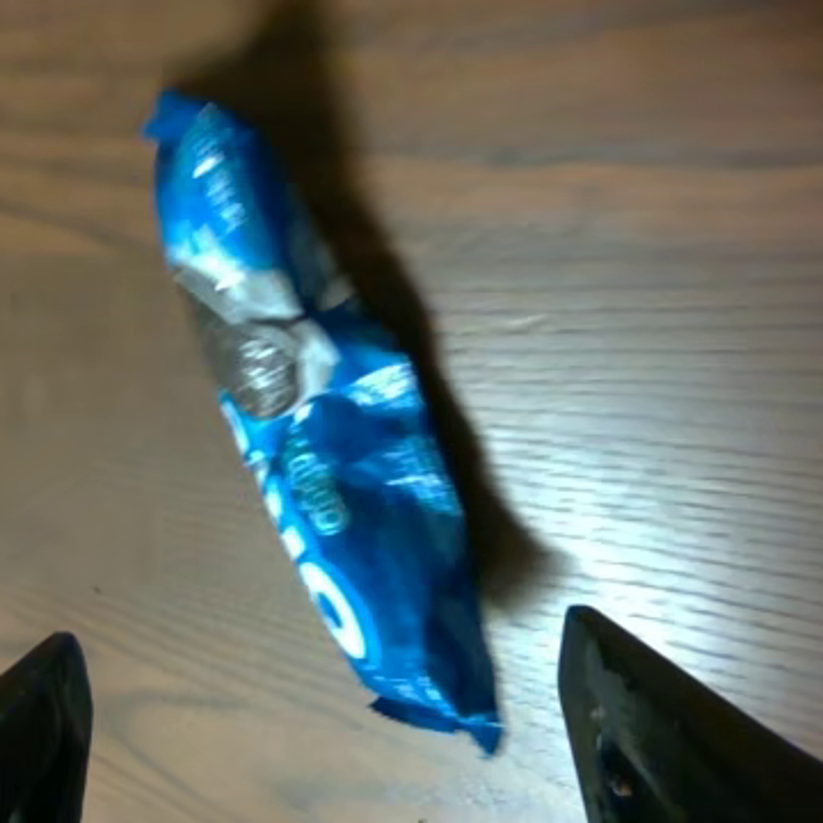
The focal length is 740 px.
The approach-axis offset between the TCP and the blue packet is 3.9 inches.
